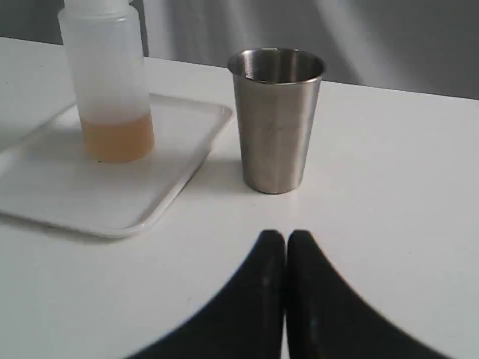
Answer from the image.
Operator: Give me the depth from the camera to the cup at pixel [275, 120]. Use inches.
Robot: It's roughly 16.2 in from the lens.
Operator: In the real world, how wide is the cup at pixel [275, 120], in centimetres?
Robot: About 7.4 cm, judging by the image.
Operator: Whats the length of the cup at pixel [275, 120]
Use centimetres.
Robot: Roughly 14.9 cm at its longest.
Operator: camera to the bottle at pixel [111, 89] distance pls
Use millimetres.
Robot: 435 mm from the camera.
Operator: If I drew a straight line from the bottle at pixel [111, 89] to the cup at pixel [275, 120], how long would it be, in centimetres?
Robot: Straight line: 16.4 cm.
